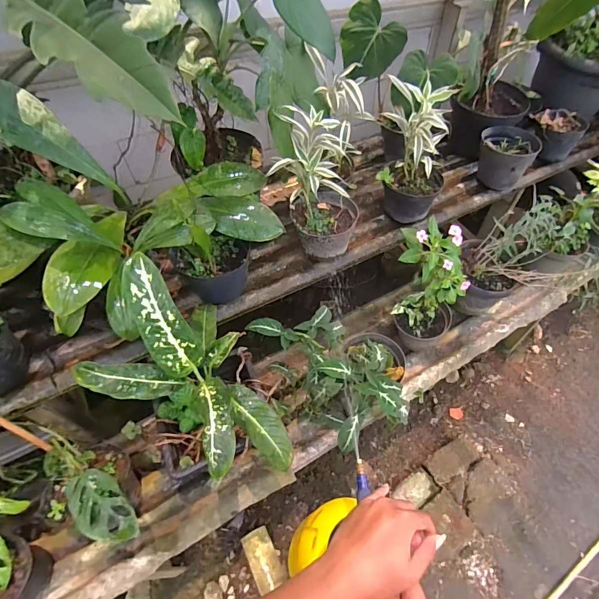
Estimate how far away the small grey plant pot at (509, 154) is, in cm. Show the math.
Edges: (479, 148), (542, 148)
Actual span ≈ 21.0 cm
Apparent span = 542 − 479 = 63 px
Focal length ≈ 360 px
Distance from the camera = focal length × actual span ÷ apparent span = 360 × 21.0 ÷ 63 = 120.0 cm
